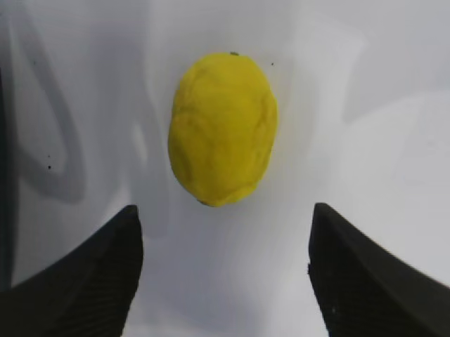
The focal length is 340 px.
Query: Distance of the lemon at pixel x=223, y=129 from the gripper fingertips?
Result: 4.1 cm
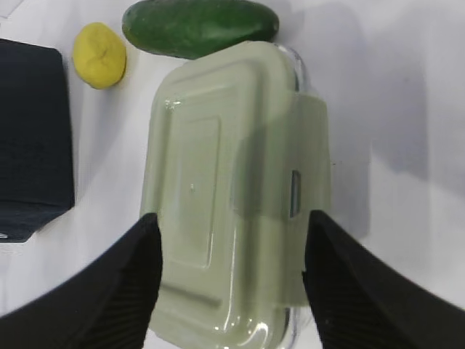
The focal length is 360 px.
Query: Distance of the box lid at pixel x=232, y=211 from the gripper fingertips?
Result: 2.9 cm
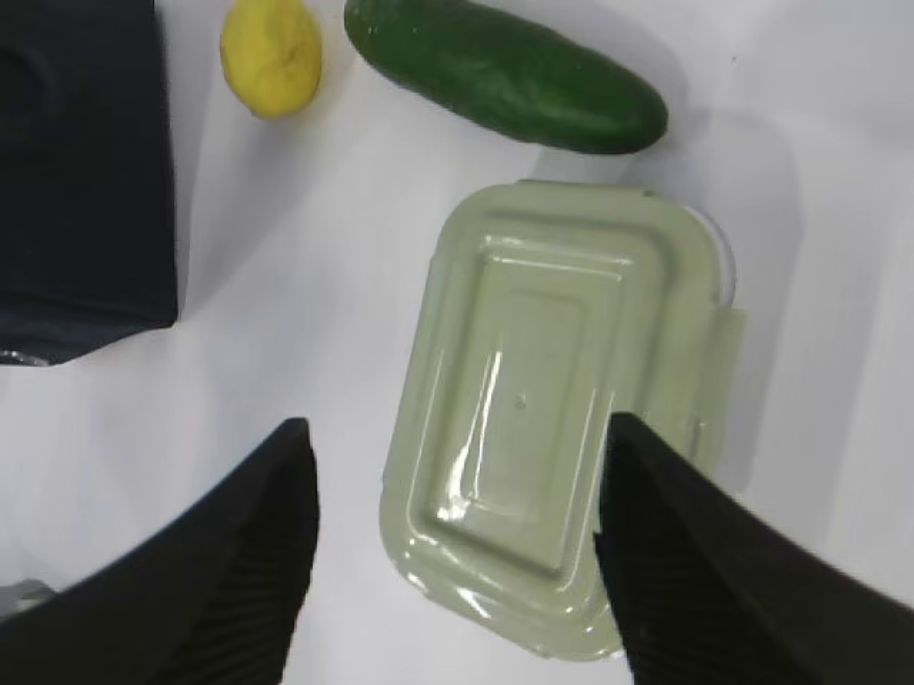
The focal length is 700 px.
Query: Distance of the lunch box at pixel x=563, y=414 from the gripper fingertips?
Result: 10.2 cm
